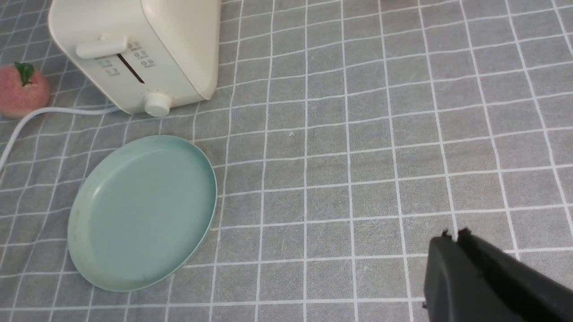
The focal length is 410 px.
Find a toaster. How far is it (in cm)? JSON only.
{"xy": [140, 44], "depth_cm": 41.7}
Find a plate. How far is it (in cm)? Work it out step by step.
Pixel: (142, 215)
Endpoints: (81, 273), (202, 152)
Span in the image = sqrt((202 - 81)^2 + (273 - 152)^2) = 171 px
Actual span: about 19.2 cm
Depth = focal length * actual span / span in the image = 410 * 19.2 / 171 = 46.0 cm
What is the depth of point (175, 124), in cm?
53.5
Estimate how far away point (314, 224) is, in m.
0.426
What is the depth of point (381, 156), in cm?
44.0
